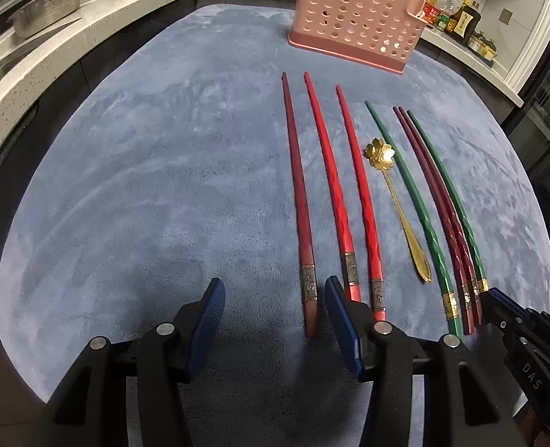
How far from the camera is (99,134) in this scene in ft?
0.533

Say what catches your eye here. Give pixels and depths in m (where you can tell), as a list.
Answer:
- metal colander [47,8]
- pink perforated utensil basket [356,22]: 0.224 m
- gold flower spoon [395,199]: 0.170 m

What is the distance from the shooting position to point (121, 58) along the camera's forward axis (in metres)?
0.293

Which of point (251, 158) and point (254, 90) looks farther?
point (254, 90)

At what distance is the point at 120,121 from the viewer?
0.171 m

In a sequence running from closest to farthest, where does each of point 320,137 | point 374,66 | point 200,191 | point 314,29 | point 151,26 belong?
point 200,191 < point 320,137 < point 314,29 < point 374,66 < point 151,26

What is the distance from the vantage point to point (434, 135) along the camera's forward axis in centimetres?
22.5

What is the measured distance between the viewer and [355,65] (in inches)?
10.63

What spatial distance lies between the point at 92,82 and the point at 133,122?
224 mm

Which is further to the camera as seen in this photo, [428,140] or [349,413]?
[428,140]

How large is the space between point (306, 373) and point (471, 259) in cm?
16.2

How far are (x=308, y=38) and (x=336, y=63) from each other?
2.21 inches

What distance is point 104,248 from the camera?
0.407 feet

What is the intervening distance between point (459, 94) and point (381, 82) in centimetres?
24.6

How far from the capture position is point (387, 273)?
0.468 ft

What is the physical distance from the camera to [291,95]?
0.209m

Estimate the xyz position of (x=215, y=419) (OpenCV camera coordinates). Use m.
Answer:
(-0.031, 0.103, 0.093)

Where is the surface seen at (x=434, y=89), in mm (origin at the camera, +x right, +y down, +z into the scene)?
(272, -225, 297)
